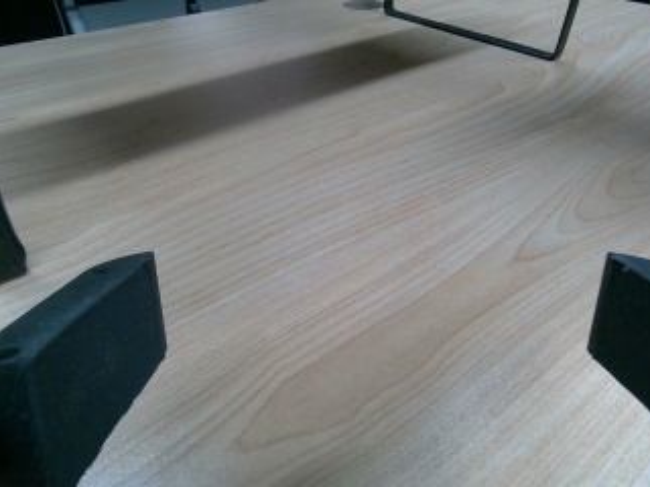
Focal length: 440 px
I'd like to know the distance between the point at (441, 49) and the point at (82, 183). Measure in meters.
0.287 m
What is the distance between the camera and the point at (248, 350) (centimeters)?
14.0 cm
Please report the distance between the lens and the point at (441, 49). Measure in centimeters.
35.6 cm
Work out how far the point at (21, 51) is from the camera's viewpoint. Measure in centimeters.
35.0 cm
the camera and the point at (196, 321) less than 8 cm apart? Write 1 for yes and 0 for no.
0
